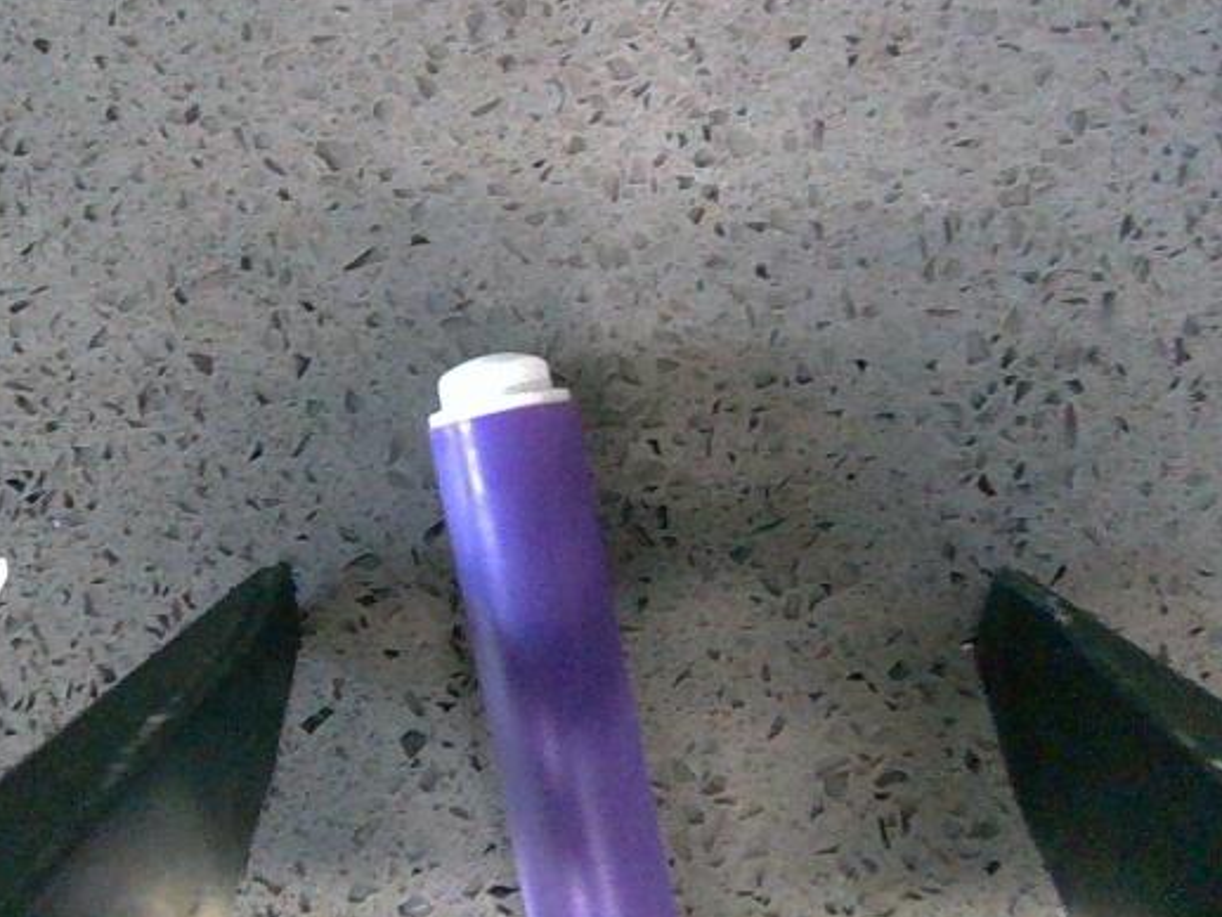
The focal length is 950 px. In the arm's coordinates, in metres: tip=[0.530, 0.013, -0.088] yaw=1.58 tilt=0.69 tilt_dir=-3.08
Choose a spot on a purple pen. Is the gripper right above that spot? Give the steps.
Purple pen: at (504, 431)
Where the gripper would land: (625, 606)
Gap right in the image ≈ -0.012 m
Gap up in the image ≈ 0.017 m
Image right, in the arm's axes = (cos(yaw), sin(yaw)) = (cos(1.58), sin(1.58)) = (-0.009, 1.000)
Image up, in the arm's axes = (-sin(yaw), cos(yaw)) = (-1.000, -0.009)
Move = gap right × image right + gap up × image up = -0.012 × (-0.009, 1.000) + 0.017 × (-1.000, -0.009) = (-0.017, -0.012) m
New position = tip + move = (0.530, 0.013) + (-0.017, -0.012) = (0.513, 0.001) m
Length of the move = √((-0.017)² + (-0.012)²) = 0.021 m
Lined up (within 0.02 m)? 0.021 ≥ 0.02, so no
